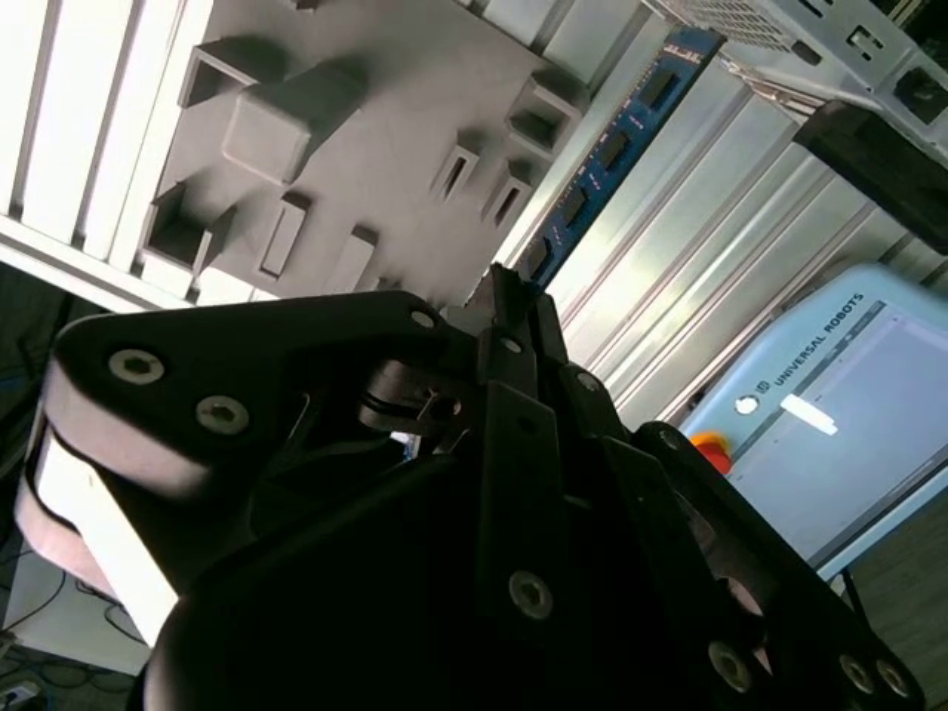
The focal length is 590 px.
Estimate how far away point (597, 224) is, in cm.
38.3
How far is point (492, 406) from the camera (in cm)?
9.4
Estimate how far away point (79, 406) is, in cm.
6.8
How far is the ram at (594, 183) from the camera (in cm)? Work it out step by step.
Actual size: about 7.3 cm
Opposite edges: (530, 278), (701, 30)
Size in the image = sqrt((701 - 530)^2 + (278 - 30)^2) = 301 px
Depth = focal length * actual size / size in the image = 590 * 7.3 / 301 = 14.3 cm
